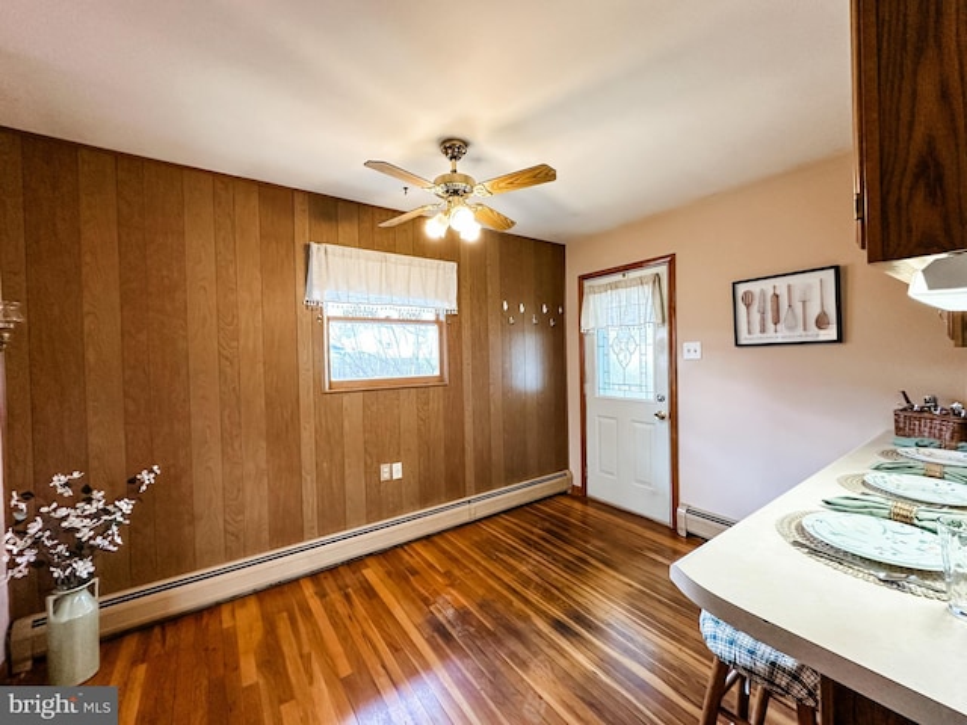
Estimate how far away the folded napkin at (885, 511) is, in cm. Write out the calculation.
Edge pixels: (837, 496), (960, 519)
Physical size ≈ 31.9 cm
Apparent size = √((960 − 837)² + (519 − 496)²) = 125 px
Focal length ≈ 400 px
Depth = focal length × physical size ÷ apparent size = 400 × 31.9 ÷ 125 = 102.1 cm
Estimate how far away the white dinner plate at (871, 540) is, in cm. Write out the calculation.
Edge pixels: (800, 521), (941, 556)
Physical size ≈ 32.1 cm
Apparent size = √((941 − 800)² + (556 − 521)²) = 145 px
Depth = focal length × physical size ÷ apparent size = 400 × 32.1 ÷ 145 = 88.6 cm
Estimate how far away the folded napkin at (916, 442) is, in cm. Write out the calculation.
Edge pixels: (892, 441), (938, 443)
Physical size ≈ 19.0 cm
Apparent size = √((938 − 892)² + (443 − 441)²) = 46 px
Depth = focal length × physical size ÷ apparent size = 400 × 19.0 ÷ 46 = 165.2 cm
